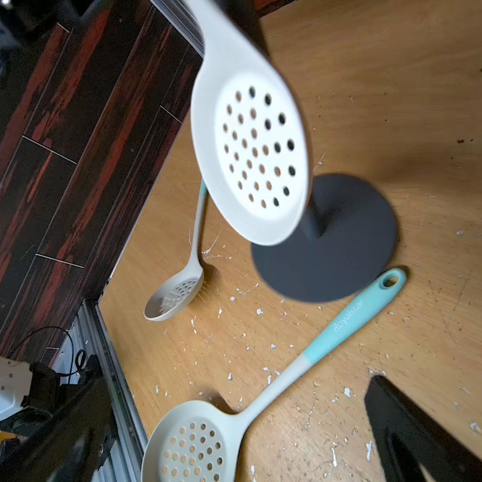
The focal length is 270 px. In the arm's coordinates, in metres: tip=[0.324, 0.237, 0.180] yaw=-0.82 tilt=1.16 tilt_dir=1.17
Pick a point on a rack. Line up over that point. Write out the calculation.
Rack: at (328, 259)
Going straight down, the gripper lands at: (387, 402)
Offset right in the picture ≈ -0.023 m
Offset up in the picture ≈ 0.119 m
Picture right, in the arm's axes = (cos(yaw), sin(yaw)) = (cos(-0.82), sin(-0.82)) = (0.682, -0.731)
Picture up, in the arm's axes = (-sin(yaw), cos(yaw)) = (0.731, 0.682)
Move = offset right * picture right + offset up * picture up = -0.023 * (0.682, -0.731) + 0.119 * (0.731, 0.682) = (0.071, 0.098) m
Goal = tip + move = (0.324, 0.237) + (0.071, 0.098) = (0.395, 0.335) m
Length of the move = sqrt(0.071^2 + 0.098^2) = 0.121 m
Already lined up (within 0.02 m)? 0.121 >= 0.02, so no
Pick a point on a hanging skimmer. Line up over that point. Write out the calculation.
Hanging skimmer: at (253, 154)
Going straight down, the gripper lands at: (387, 402)
Offset right in the picture ≈ -0.003 m
Offset up in the picture ≈ 0.129 m
Picture right, in the arm's axes = (cos(yaw), sin(yaw)) = (cos(-0.82), sin(-0.82)) = (0.682, -0.731)
Picture up, in the arm's axes = (-sin(yaw), cos(yaw)) = (0.731, 0.682)
Move = offset right * picture right + offset up * picture up = -0.003 * (0.682, -0.731) + 0.129 * (0.731, 0.682) = (0.092, 0.090) m
Goal = tip + move = (0.324, 0.237) + (0.092, 0.090) = (0.416, 0.327) m
Length of the move = sqrt(0.092^2 + 0.090^2) = 0.129 m
Already lined up (within 0.02 m)? 0.129 >= 0.02, so no
